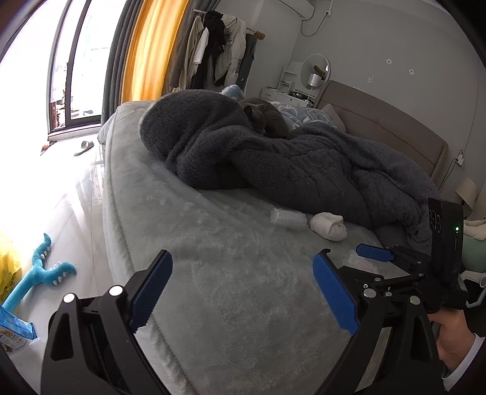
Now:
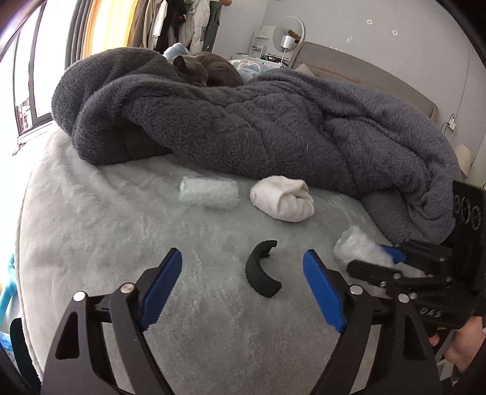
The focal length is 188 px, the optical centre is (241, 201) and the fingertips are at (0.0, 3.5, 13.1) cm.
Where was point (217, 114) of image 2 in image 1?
[289, 166]
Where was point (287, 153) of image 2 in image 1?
[330, 197]
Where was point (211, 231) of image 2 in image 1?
[292, 243]
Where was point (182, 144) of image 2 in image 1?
[270, 186]
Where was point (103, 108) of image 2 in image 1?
[217, 149]
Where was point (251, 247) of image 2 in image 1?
[315, 253]
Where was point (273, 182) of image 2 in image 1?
[326, 216]
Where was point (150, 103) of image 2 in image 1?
[254, 155]
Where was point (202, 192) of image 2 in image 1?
[288, 219]
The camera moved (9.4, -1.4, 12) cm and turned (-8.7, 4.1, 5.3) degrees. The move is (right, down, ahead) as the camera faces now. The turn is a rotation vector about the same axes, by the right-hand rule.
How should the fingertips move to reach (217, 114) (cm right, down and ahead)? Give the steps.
Match in image 1: (289, 166)
Lens distortion: too large to triangulate
Depth by eye ≈ 23.2 cm
Right of the camera ≈ -3.3 cm
Down from the camera ≈ -11.7 cm
Offset = (right, down, depth) − fingertips = (-3.3, -11.7, 23.2) − (0.0, 3.5, 13.1) = (-3.3, -15.2, 10.1) cm
Would the fingertips close on that exact spot? no
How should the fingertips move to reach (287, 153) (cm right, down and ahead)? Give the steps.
Match in image 1: (330, 197)
Lens distortion: too large to triangulate
Depth by eye ≈ 24.9 cm
Right of the camera ≈ 6.3 cm
Down from the camera ≈ -6.7 cm
Offset = (right, down, depth) − fingertips = (6.3, -6.7, 24.9) − (0.0, 3.5, 13.1) = (6.3, -10.2, 11.8) cm
Would the fingertips close on that exact spot? no
